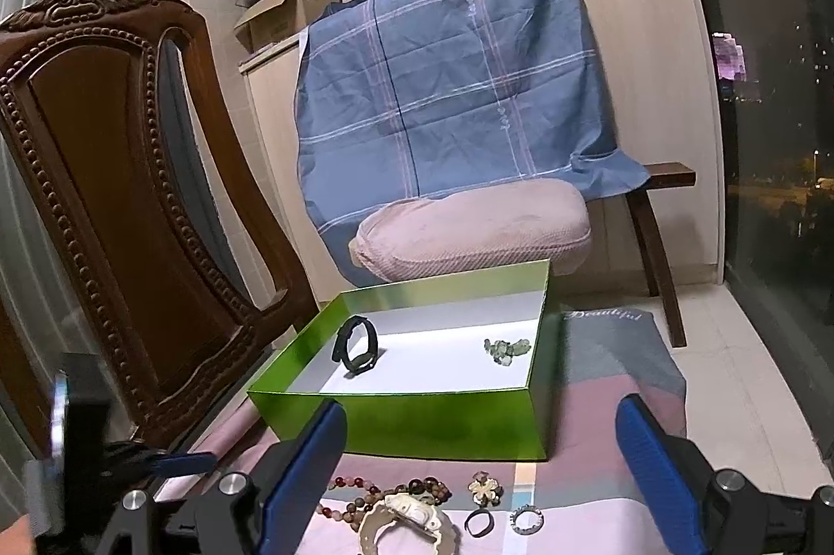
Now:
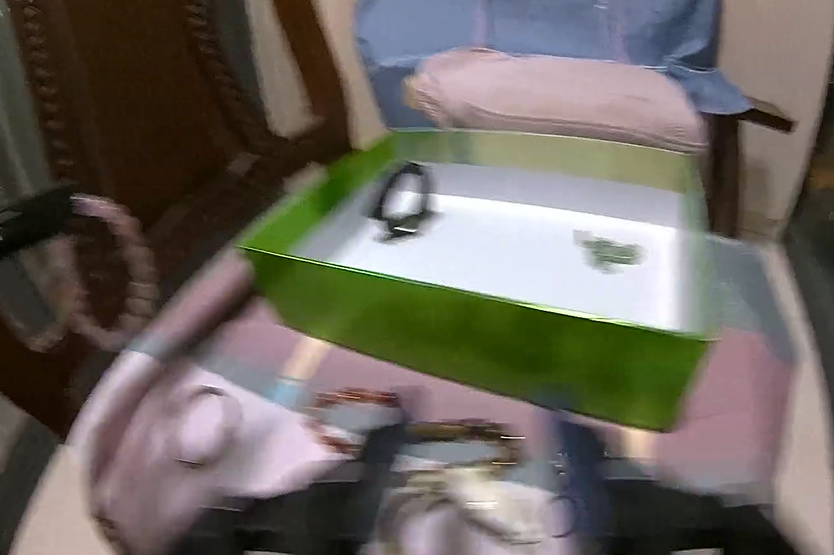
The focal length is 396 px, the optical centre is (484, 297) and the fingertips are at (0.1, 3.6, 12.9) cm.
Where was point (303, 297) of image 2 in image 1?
[296, 420]
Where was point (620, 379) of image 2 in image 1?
[508, 430]
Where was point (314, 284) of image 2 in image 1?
[303, 410]
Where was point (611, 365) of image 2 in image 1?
[500, 421]
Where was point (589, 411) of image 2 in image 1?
[498, 458]
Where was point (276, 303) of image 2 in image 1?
[279, 427]
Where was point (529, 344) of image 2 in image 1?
[450, 420]
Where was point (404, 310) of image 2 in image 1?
[368, 416]
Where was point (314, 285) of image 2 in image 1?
[302, 410]
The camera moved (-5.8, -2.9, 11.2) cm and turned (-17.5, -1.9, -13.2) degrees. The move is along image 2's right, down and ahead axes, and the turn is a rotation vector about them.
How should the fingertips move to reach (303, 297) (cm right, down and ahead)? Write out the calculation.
In image 1: (296, 420)
Lens distortion: too large to triangulate
Depth by eye ≈ 22.1 cm
Right of the camera ≈ -10.9 cm
Down from the camera ≈ 0.0 cm
From the fingertips = (right, down, depth) − fingertips = (-10.9, 0.0, 22.1) − (0.1, 3.6, 12.9) = (-11.0, -3.6, 9.2) cm
Between the fingers? no
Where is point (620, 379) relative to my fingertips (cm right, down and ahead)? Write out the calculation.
In image 1: (508, 430)
Lens distortion: too large to triangulate
Depth by eye ≈ 16.8 cm
Right of the camera ≈ 6.1 cm
Down from the camera ≈ 3.7 cm
From the fingertips = (right, down, depth) − fingertips = (6.1, 3.7, 16.8) − (0.1, 3.6, 12.9) = (6.0, 0.1, 3.9) cm
Between the fingers? no
